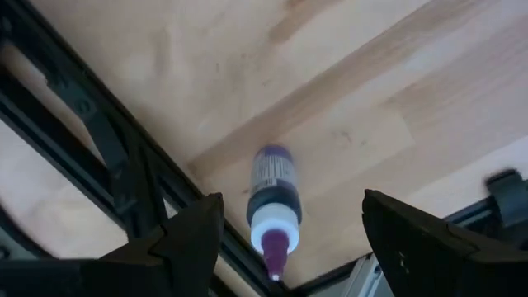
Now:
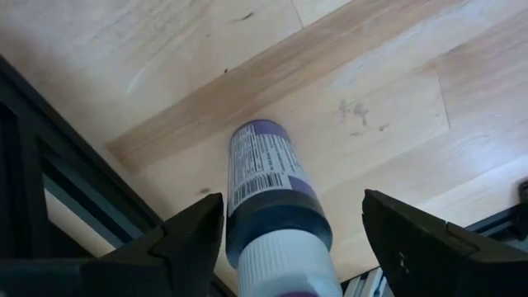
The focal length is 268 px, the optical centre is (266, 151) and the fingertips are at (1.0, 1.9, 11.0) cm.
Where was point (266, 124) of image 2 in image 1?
[274, 148]
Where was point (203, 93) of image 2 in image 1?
[240, 130]
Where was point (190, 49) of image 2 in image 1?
[231, 105]
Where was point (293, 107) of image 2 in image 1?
[298, 134]
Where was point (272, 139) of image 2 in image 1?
[273, 158]
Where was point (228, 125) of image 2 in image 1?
[255, 149]
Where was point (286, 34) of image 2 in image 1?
[290, 90]
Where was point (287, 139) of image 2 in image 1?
[286, 157]
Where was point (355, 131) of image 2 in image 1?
[344, 146]
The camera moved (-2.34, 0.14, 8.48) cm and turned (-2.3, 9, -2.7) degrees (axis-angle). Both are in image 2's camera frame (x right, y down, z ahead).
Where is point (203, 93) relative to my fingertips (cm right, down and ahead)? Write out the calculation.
Match in image 1: (240, 130)
Lens distortion: small
Without the rotation = (240, 130) rotated by (2.3, -9, 2.7) degrees = (198, 116)
Shift in y = 116 − 93 = 23 px
Pixels from centre = 116 − 151 = -35 px
Depth = (focal length × move down − pixels from centre × move ahead) ÷ shift = (268 × 0.14 − (-35) × 8.48) ÷ 23 = (37.52 − (-296.8)) ÷ 23 = 334.32 ÷ 23 = 14.5 cm
Right of the camera = (x − centre x) × depth ÷ focal length = (203 − 266) × 14.5 ÷ 268 = -3.4 cm
Down from the camera = (y − centre y) × depth ÷ focal length = (93 − 151) × 14.5 ÷ 268 = -3.1 cm
From the fingertips = (right, down, depth) − fingertips = (-3.4, -3.1, 14.5) − (1.0, 1.9, 11.0) = (-4.4, -5.0, 3.5) cm
Would the fingertips close on that exact spot? no
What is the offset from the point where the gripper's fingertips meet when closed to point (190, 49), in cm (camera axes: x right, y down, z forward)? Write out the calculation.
Match in image 1: (231, 105)
Lens distortion: small
Without the rotation = (231, 105) rotated by (2.3, -9, 2.7) degrees = (189, 89)
Shift in y = 89 − 49 = 40 px
Pixels from centre = 89 − 151 = -62 px
Depth = (focal length × move down − pixels from centre × move ahead) ÷ shift = (268 × 0.14 − (-62) × 8.48) ÷ 40 = (37.52 − (-525.76)) ÷ 40 = 563.28 ÷ 40 = 14.1 cm
Right of the camera = (x − centre x) × depth ÷ focal length = (190 − 266) × 14.1 ÷ 268 = -4.0 cm
Down from the camera = (y − centre y) × depth ÷ focal length = (49 − 151) × 14.1 ÷ 268 = -5.4 cm
From the fingertips = (right, down, depth) − fingertips = (-4.0, -5.4, 14.1) − (1.0, 1.9, 11.0) = (-5.0, -7.3, 3.1) cm
Would the fingertips close on that exact spot? no
